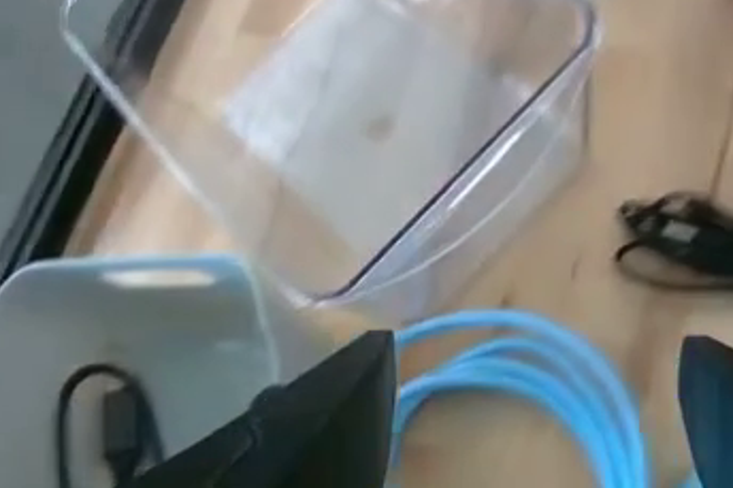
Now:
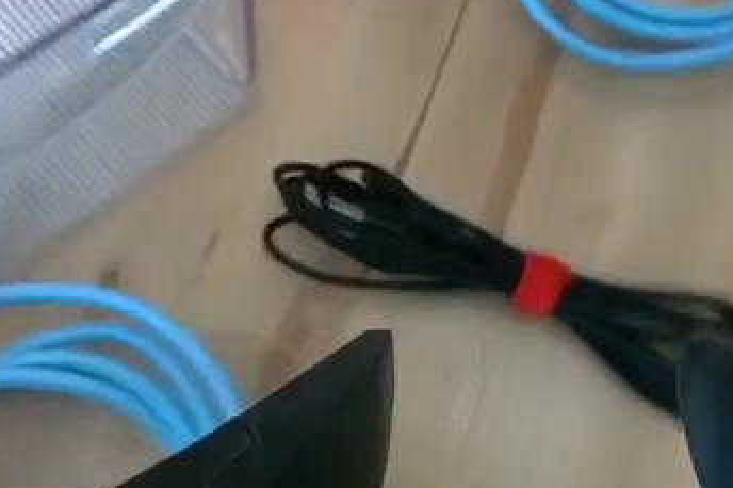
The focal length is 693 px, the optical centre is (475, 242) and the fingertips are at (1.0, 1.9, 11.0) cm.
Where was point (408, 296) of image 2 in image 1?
out of view
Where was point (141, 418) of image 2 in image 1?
[547, 399]
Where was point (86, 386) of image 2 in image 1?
[505, 381]
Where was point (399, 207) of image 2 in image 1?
[718, 227]
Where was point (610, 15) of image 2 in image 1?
out of view
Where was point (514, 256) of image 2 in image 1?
out of view
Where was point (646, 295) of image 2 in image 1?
out of view
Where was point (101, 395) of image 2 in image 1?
[515, 386]
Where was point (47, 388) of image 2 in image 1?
[481, 384]
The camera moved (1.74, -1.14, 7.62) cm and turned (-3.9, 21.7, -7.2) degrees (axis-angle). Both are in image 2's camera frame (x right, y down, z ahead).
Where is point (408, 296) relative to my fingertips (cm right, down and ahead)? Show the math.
Same point in image 1: out of view, so can't triangulate
Depth by eye ≈ 25.5 cm
Right of the camera = (x - centre x) * depth / focal length = (408 - 475) * 25.5 / 693 = -2.5 cm
Down from the camera = (y - centre y) * depth / focal length = (296 - 242) * 25.5 / 693 = 2.0 cm
From the fingertips = (right, down, depth) - fingertips = (-2.5, 2.0, 25.5) - (1.0, 1.9, 11.0) = (-3.5, 0.1, 14.5) cm
Would closing now pinch that exact spot? no
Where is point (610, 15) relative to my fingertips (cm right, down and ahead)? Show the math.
Same point in image 1: out of view, so can't triangulate
Depth by eye ≈ 28.1 cm
Right of the camera = (x - centre x) * depth / focal length = (610 - 475) * 28.1 / 693 = 5.5 cm
Down from the camera = (y - centre y) * depth / focal length = (15 - 242) * 28.1 / 693 = -9.2 cm
From the fingertips = (right, down, depth) - fingertips = (5.5, -9.2, 28.1) - (1.0, 1.9, 11.0) = (4.5, -11.1, 17.1) cm
Would closing now pinch that exact spot? no
